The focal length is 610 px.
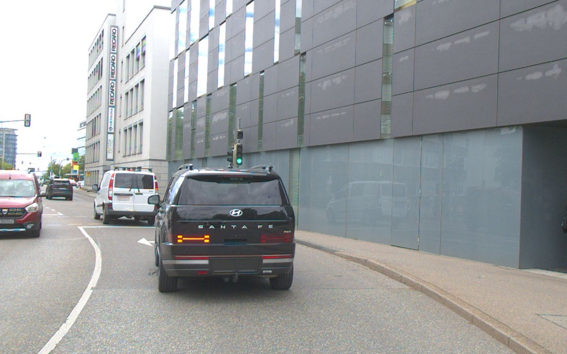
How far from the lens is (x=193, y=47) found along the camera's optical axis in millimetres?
35996

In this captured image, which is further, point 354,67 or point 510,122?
point 354,67

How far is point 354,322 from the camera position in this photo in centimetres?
685

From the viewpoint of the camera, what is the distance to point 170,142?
136 feet

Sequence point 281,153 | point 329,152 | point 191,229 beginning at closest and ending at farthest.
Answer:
1. point 191,229
2. point 329,152
3. point 281,153

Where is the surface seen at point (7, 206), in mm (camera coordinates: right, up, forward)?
(-7465, -760, 16486)

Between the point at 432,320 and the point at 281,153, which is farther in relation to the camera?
the point at 281,153

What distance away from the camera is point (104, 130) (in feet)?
242

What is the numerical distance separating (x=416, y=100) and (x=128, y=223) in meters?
12.1

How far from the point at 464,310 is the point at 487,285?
1901 mm

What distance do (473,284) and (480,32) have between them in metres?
6.47

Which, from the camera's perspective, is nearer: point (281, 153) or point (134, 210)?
point (134, 210)

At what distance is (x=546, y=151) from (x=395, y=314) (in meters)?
7.01

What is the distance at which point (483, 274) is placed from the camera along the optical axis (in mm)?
10475

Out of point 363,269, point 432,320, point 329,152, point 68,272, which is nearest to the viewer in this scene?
point 432,320

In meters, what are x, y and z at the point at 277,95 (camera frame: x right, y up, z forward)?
(-0.22, 3.01, 23.88)

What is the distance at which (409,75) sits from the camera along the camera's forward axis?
15.9 metres

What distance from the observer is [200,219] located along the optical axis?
7.55 metres

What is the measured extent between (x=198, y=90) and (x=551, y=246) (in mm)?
25268

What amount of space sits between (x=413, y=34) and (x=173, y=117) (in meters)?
26.7

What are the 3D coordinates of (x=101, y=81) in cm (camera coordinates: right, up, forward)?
(-2349, 1176, 7865)

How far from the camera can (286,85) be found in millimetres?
23174

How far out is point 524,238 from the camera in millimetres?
12383
